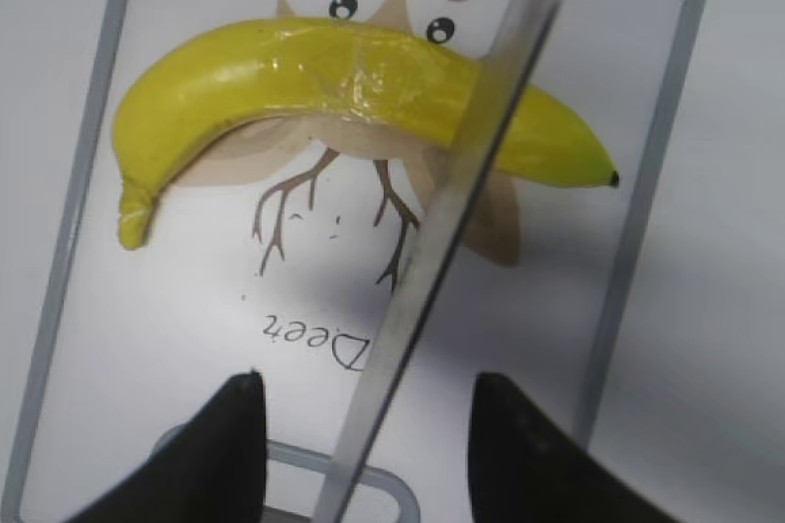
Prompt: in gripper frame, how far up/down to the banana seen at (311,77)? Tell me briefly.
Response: It's 48 millimetres up.

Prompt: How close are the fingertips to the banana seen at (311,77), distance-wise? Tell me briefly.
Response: It's 135 millimetres.

